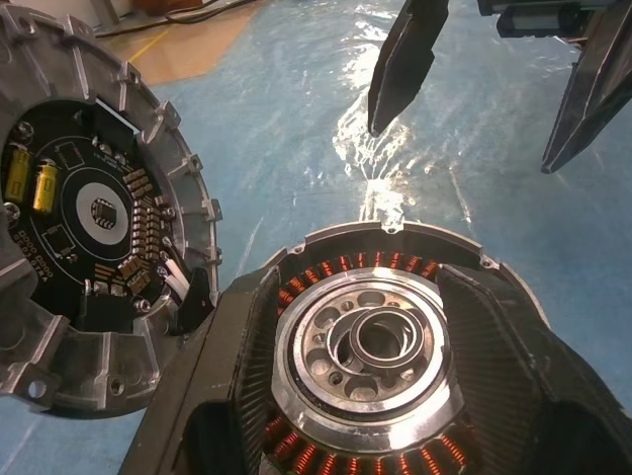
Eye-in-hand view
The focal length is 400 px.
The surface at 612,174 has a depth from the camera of 186 mm.
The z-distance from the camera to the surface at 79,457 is 134 mm.
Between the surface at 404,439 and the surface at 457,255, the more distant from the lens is the surface at 457,255.
